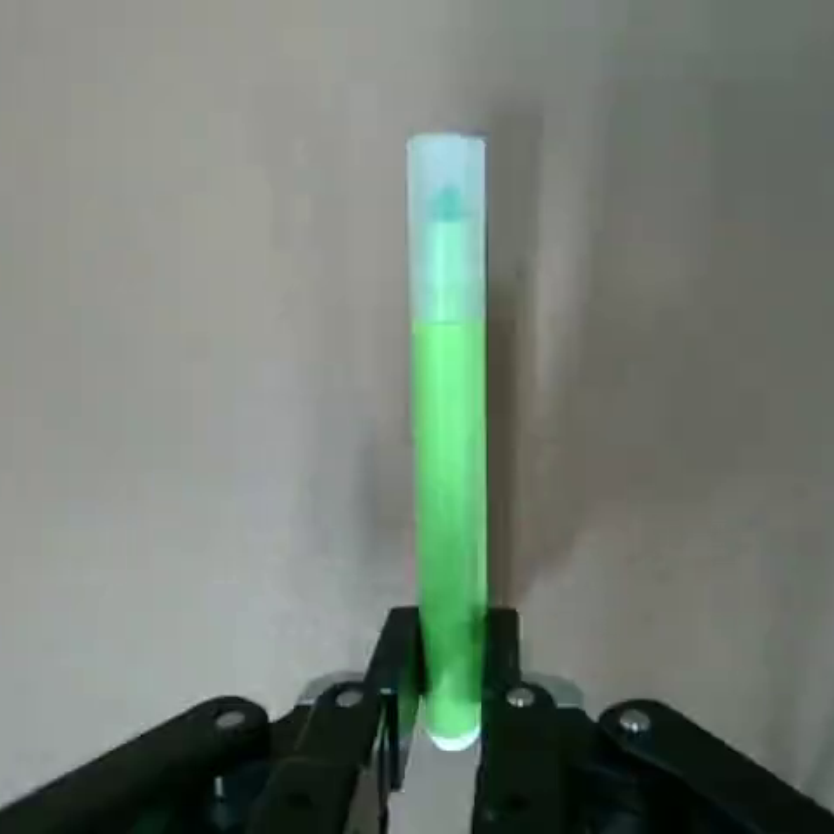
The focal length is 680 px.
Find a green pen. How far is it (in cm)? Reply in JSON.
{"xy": [447, 452], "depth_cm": 13.4}
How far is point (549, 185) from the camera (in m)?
0.172
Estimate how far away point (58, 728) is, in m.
0.216
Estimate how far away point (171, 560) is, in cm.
20.2
